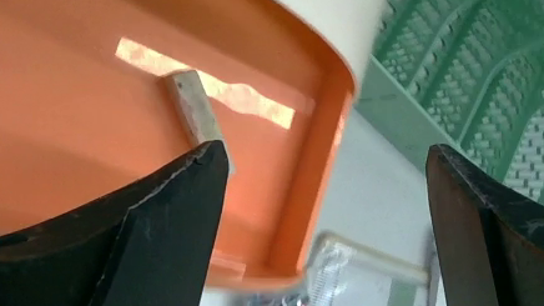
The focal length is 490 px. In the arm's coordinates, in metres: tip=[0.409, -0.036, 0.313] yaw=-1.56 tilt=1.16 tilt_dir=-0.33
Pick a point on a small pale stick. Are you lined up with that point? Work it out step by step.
Small pale stick: at (192, 110)
Spot straight below the gripper: (193, 162)
Error right in the image ≈ -0.007 m
Error up in the image ≈ 0.023 m
Image right, in the arm's axes = (cos(yaw), sin(yaw)) = (cos(-1.56), sin(-1.56)) = (0.011, -1.000)
Image up, in the arm's axes = (-sin(yaw), cos(yaw)) = (1.000, 0.011)
Move = error right × image right + error up × image up = -0.007 × (0.011, -1.000) + 0.023 × (1.000, 0.011) = (0.023, 0.007) m
Goal = tip + move = (0.409, -0.036) + (0.023, 0.007) = (0.432, -0.029) m
Length of the move = √(0.023² + 0.007²) = 0.024 m
Lined up (within 0.02 m)? 0.024 ≥ 0.02, so no
